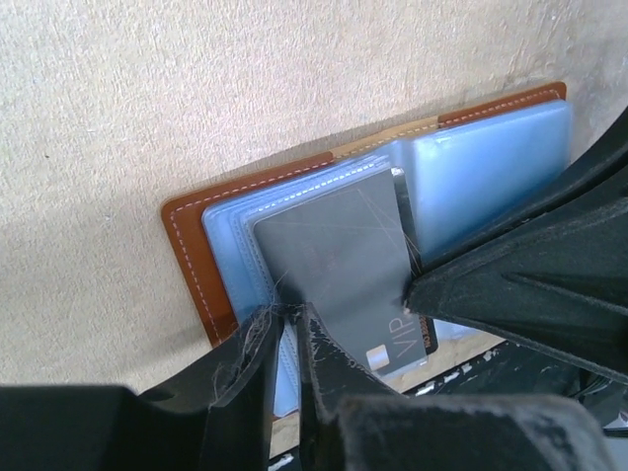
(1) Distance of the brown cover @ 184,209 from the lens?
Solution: 13.1 centimeters.
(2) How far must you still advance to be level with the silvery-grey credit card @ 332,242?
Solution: 1.7 centimeters.
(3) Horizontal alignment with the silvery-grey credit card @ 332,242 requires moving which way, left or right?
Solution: Right.
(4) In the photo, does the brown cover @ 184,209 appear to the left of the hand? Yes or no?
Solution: Yes.
